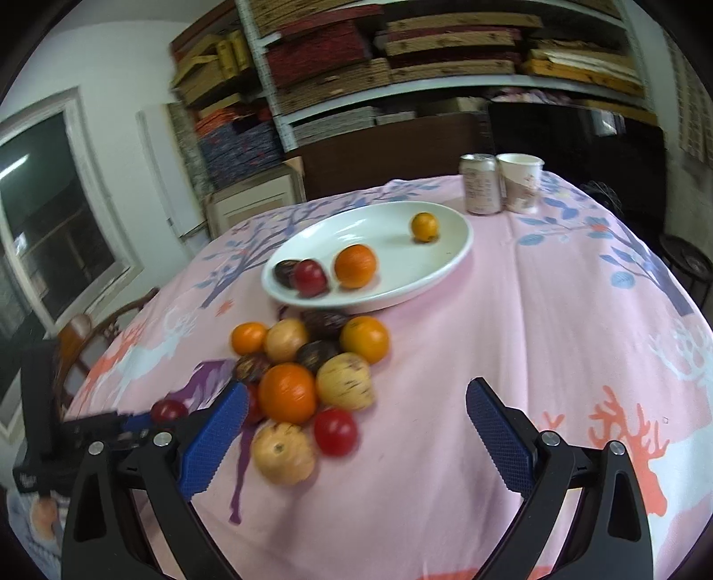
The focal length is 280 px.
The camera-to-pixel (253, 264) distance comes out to 44 cm.
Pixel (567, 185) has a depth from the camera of 39 cm.
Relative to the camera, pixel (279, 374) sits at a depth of 18 cm.
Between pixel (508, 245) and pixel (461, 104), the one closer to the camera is pixel (508, 245).
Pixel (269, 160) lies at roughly 129 cm from the camera.
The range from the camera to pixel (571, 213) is 30 cm.
